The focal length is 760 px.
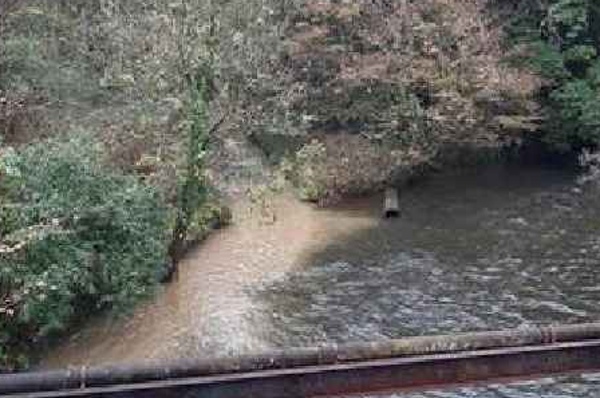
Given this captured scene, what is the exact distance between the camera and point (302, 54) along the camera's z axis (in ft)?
71.0

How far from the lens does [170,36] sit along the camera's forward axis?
13.9 m

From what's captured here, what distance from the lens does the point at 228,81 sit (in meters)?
15.9

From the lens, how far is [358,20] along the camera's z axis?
21648 mm

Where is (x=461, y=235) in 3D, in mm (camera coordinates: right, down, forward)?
(3612, 810, 16984)

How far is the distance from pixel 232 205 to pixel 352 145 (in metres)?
4.33

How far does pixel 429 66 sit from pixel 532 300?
8.75 m

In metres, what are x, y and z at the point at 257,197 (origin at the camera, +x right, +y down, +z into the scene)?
(-0.85, -0.03, 15.64)

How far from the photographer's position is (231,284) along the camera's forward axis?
1417 cm

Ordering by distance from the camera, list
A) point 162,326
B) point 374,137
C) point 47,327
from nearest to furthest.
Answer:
point 47,327, point 162,326, point 374,137

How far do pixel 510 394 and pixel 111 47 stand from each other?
38.8 ft

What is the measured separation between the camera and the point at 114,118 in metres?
15.4

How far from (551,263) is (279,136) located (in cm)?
1100

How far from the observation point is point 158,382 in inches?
261

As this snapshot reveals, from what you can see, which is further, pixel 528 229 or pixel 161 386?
pixel 528 229

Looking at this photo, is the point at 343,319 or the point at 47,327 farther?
the point at 343,319

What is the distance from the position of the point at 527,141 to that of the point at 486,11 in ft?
14.5

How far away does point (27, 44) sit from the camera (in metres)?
15.1

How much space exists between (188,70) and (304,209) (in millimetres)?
6590

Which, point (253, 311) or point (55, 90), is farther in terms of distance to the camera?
point (55, 90)

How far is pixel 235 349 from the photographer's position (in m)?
11.5

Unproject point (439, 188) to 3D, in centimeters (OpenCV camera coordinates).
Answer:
(393, -30, 2129)

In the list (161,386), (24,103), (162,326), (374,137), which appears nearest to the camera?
(161,386)
